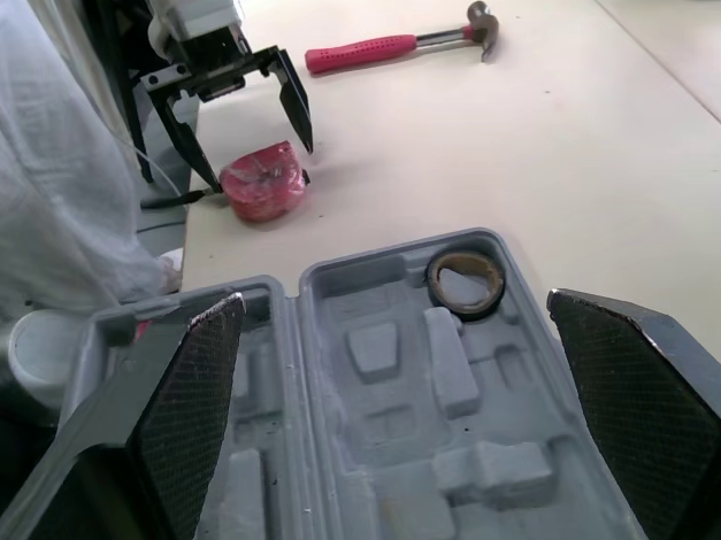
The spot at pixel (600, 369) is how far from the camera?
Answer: The spot at pixel (600, 369) sits about 0.082 m away.
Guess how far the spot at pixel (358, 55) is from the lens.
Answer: The camera is 0.404 m from the spot at pixel (358, 55).
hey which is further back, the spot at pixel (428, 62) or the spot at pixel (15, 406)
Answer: That's the spot at pixel (428, 62).
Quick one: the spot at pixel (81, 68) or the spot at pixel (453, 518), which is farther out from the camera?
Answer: It's the spot at pixel (81, 68).
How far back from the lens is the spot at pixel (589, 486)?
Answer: I'd estimate 0.188 m.
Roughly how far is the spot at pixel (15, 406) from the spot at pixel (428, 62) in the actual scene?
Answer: Looks like 0.432 m.
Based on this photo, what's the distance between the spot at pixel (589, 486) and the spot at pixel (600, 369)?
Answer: Roughly 0.139 m in a straight line.
